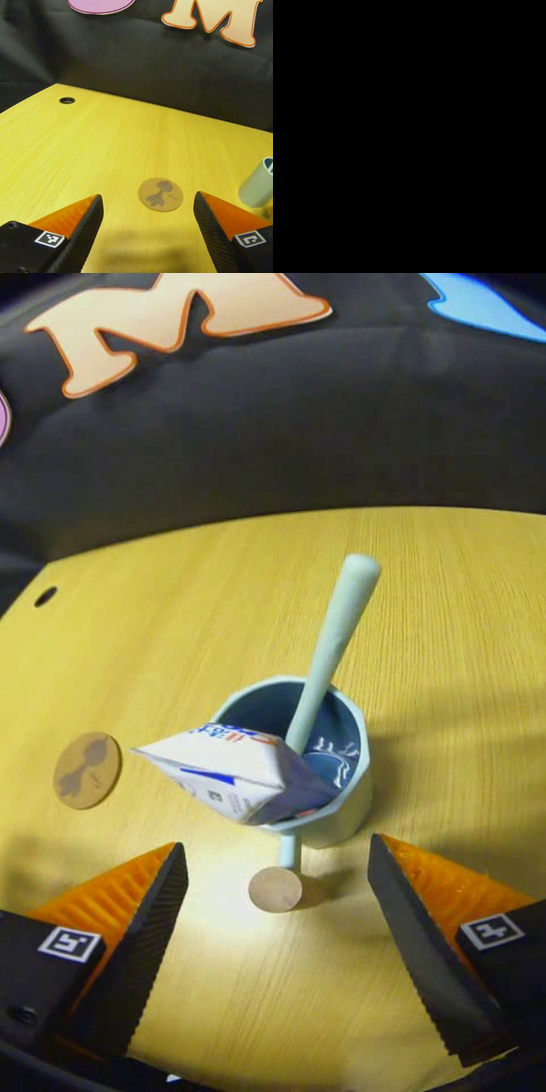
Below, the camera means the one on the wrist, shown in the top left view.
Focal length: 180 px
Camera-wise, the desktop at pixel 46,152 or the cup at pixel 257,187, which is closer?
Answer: the cup
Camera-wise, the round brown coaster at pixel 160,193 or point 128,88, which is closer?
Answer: the round brown coaster at pixel 160,193
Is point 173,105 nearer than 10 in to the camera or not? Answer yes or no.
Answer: no
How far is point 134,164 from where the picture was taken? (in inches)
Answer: 14 in
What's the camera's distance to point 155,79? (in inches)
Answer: 23 in
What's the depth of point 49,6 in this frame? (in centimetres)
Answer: 41 cm
